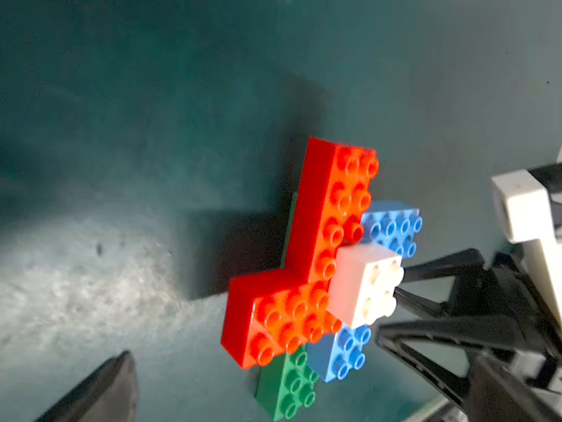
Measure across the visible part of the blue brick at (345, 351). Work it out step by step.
Actual span ≈ 3.7 cm
Opposite edges: (311, 369), (369, 339)
Span in the image = √((369 − 311)² + (369 − 339)²) = 65 px
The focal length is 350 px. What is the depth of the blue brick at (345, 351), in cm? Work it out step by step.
Distance from the camera = focal length × actual span ÷ span in the image = 350 × 3.7 ÷ 65 = 19.9 cm
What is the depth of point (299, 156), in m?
0.192
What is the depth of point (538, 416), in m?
0.070
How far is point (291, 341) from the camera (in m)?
0.162
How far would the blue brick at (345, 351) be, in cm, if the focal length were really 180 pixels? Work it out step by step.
Distance from the camera = focal length × actual span ÷ span in the image = 180 × 3.7 ÷ 65 = 10.2 cm
